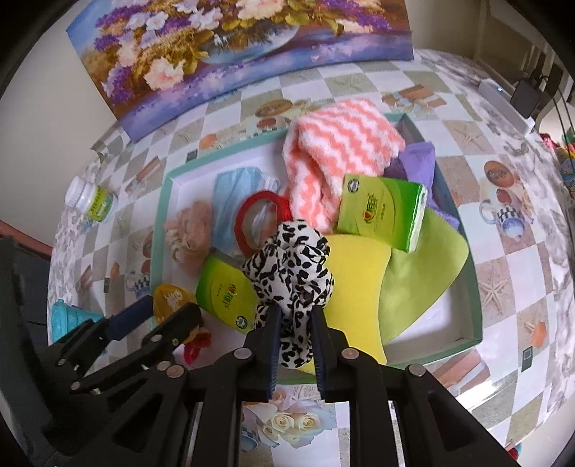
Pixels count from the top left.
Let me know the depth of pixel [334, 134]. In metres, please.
Close to 0.147 metres.

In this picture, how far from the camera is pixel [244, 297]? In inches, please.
Around 6.6 inches.

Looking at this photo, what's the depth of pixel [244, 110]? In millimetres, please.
Approximately 275 millimetres.

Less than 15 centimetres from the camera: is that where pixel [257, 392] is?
Yes.

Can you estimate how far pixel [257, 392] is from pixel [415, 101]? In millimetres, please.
I get 344 millimetres.

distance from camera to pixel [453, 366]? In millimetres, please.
I'd say 137 millimetres.

